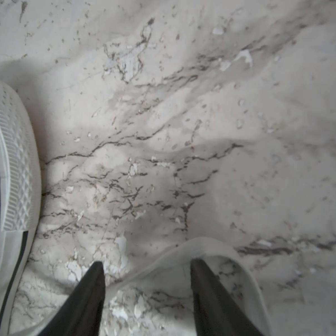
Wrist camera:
real distance the point at (x=229, y=238) to the point at (x=38, y=245) (m) = 0.122
real distance the point at (x=134, y=297) to the point at (x=88, y=315) (m) = 0.045
real distance the point at (x=55, y=276) to the point at (x=228, y=262) (m) = 0.108
